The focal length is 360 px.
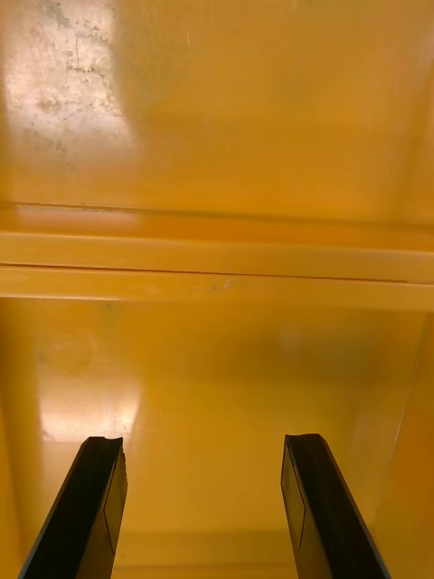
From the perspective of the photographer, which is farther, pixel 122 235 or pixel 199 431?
pixel 199 431

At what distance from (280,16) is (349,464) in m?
0.317

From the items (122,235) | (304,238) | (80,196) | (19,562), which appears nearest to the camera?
(122,235)

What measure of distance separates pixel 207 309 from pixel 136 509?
0.185 m

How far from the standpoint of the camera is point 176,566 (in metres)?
0.310

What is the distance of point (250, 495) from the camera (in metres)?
0.290

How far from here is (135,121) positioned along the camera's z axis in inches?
7.93

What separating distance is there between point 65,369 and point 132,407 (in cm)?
5.5

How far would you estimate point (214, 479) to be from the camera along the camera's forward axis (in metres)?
0.284

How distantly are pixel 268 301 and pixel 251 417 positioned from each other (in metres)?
0.135

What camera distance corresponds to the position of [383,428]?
27.8cm

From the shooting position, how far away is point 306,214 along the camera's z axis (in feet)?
0.730

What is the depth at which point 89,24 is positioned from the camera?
18.6 cm

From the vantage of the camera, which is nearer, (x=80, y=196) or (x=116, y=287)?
(x=116, y=287)

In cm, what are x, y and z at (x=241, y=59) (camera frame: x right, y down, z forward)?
(1.9, -12.2, 19.5)

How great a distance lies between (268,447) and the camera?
0.277 m

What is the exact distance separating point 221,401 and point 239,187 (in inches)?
5.99

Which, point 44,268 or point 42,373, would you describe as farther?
point 42,373

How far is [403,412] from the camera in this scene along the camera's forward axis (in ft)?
0.898

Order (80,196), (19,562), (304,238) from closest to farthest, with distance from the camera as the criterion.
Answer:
(304,238) → (80,196) → (19,562)

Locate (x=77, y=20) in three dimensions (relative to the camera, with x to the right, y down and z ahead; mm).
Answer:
(-69, -137, 185)

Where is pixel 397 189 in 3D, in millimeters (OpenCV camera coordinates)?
(119, -57, 222)

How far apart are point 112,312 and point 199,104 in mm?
139
